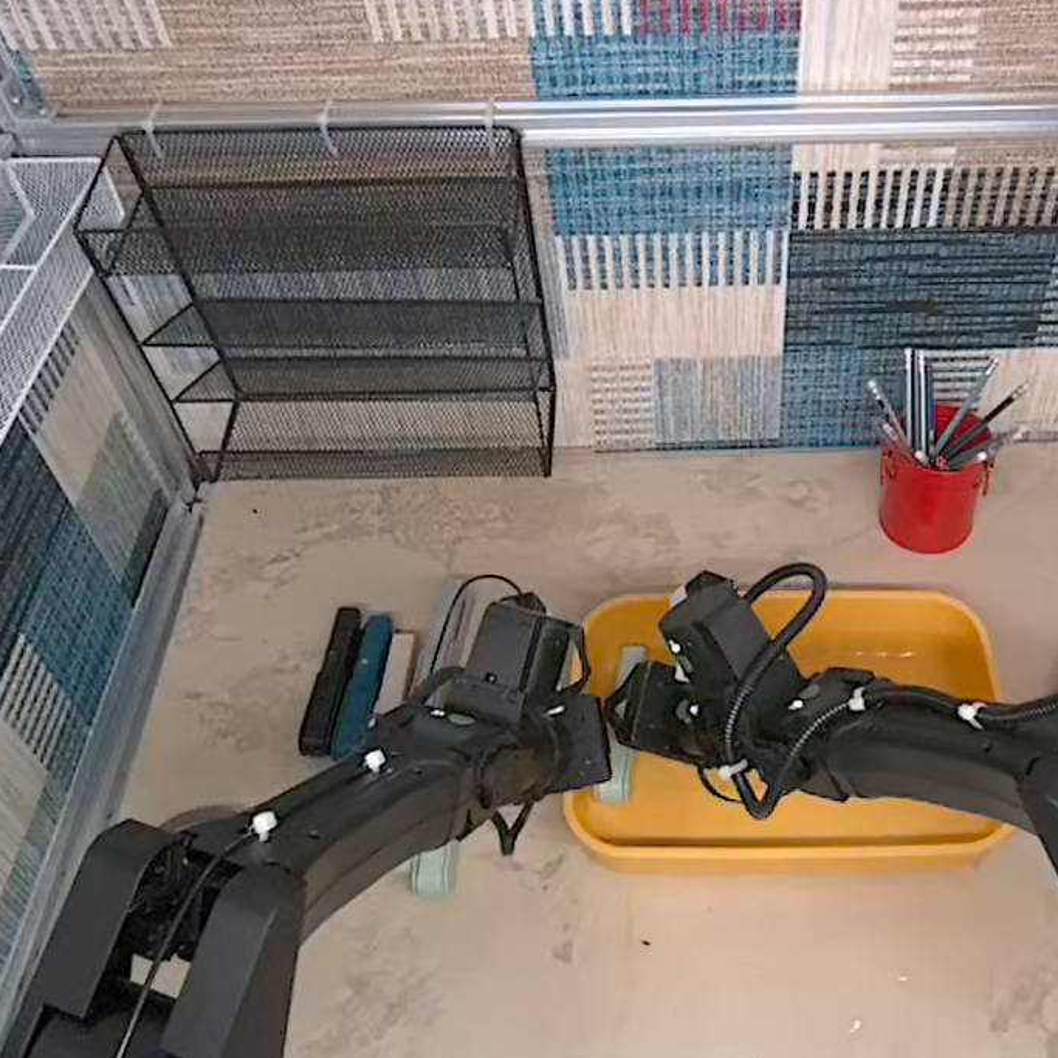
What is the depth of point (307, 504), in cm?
120.6
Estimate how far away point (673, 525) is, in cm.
117.5
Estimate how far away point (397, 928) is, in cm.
91.7
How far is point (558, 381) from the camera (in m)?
1.18
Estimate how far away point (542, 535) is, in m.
1.18
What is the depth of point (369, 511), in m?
1.20
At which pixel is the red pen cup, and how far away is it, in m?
(925, 507), 1.115 m
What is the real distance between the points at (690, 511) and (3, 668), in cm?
62.3
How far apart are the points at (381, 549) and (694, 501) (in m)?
0.32
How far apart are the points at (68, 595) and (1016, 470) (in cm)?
91.9
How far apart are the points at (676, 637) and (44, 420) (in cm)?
62.1
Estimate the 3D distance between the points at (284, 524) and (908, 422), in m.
0.63
